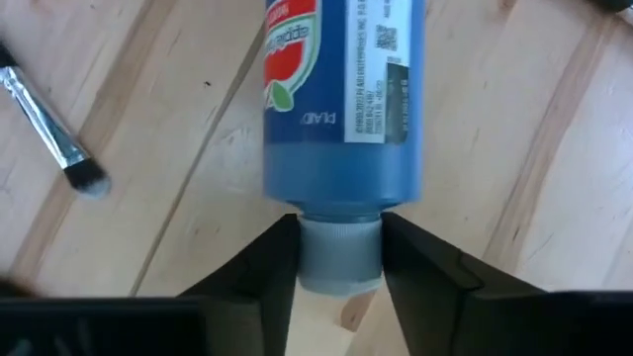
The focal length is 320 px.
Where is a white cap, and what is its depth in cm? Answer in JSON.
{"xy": [341, 246], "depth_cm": 9.1}
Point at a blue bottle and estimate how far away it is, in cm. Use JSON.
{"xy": [346, 44], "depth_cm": 8.0}
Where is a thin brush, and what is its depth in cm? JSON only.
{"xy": [89, 179], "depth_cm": 12.1}
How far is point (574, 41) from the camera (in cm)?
13.6
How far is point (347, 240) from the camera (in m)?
0.091
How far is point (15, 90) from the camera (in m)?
0.118
